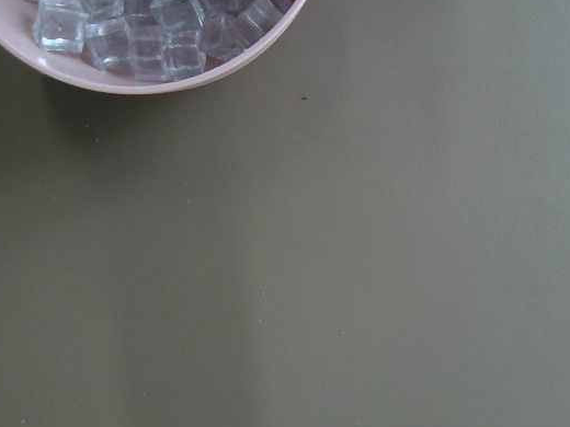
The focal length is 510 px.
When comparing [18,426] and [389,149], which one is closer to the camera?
[389,149]

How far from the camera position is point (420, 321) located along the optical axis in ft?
1.118

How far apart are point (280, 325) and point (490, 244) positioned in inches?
5.95

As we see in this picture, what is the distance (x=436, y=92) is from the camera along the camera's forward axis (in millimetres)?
329

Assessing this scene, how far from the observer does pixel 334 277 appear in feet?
1.124

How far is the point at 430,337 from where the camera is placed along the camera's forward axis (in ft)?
1.118

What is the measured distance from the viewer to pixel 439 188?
13.13 inches

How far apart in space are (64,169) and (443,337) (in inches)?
11.07

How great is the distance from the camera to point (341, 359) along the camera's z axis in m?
0.346

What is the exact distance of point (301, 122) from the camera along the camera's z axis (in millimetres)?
337

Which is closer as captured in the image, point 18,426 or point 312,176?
point 312,176

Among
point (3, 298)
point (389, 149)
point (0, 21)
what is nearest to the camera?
point (0, 21)

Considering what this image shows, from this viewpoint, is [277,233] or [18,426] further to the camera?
[18,426]

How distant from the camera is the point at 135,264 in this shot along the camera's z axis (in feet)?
1.153

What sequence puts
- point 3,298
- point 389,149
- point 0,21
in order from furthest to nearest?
point 3,298 → point 389,149 → point 0,21

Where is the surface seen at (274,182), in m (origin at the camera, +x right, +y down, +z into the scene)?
(-0.007, -0.021, 0.341)

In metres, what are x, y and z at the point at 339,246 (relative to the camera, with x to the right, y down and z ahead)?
(0.037, 0.022, 0.341)

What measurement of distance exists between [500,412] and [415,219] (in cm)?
14.2

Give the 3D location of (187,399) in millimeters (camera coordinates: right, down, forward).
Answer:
(-66, 128, 356)

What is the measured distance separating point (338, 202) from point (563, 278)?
15.8 centimetres

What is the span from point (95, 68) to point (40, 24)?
35 millimetres

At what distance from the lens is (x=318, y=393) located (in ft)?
1.145

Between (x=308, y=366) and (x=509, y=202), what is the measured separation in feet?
0.571
